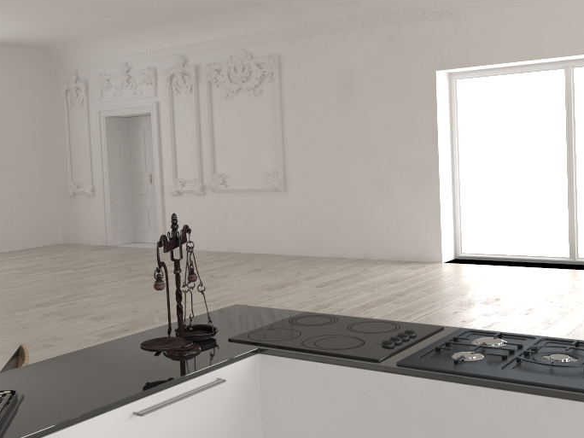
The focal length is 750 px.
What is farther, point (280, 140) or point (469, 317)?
point (280, 140)

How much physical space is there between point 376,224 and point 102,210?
580cm

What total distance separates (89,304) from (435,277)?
160 inches

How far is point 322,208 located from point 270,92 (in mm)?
2011

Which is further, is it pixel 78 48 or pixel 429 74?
pixel 78 48

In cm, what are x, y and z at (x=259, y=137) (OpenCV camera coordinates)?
(-51, -130, 1190)

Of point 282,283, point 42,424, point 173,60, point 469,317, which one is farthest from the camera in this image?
point 173,60

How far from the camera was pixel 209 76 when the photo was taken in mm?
12308

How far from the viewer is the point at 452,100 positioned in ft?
34.3

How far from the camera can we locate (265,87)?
38.5ft

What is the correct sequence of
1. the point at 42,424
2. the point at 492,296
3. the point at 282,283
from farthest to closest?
the point at 282,283 → the point at 492,296 → the point at 42,424

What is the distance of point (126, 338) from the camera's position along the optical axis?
9.41 feet

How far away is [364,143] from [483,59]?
6.77 feet

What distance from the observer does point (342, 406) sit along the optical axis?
8.10 feet

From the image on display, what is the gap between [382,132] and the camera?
1064 cm

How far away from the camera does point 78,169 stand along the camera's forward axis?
14509 millimetres

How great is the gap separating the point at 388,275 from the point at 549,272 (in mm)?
1917

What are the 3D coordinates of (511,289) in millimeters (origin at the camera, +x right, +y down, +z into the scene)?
(2370, 755, 8235)

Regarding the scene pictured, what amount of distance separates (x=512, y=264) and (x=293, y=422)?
7.91m

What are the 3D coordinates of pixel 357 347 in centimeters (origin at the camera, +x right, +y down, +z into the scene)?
(22, 43, 258)

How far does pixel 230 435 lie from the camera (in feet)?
8.30

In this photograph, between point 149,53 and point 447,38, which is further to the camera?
point 149,53

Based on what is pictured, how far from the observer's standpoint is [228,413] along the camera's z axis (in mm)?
2522
